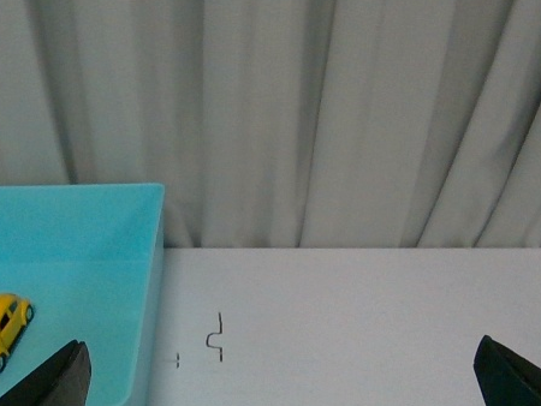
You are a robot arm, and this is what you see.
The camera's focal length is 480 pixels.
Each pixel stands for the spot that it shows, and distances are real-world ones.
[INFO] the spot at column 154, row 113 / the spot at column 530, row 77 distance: 37.3 centimetres
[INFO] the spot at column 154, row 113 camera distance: 49.4 centimetres
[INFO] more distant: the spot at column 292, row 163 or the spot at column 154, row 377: The spot at column 292, row 163
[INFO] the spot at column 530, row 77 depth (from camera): 49.7 centimetres
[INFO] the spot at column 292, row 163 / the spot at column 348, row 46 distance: 13.2 centimetres
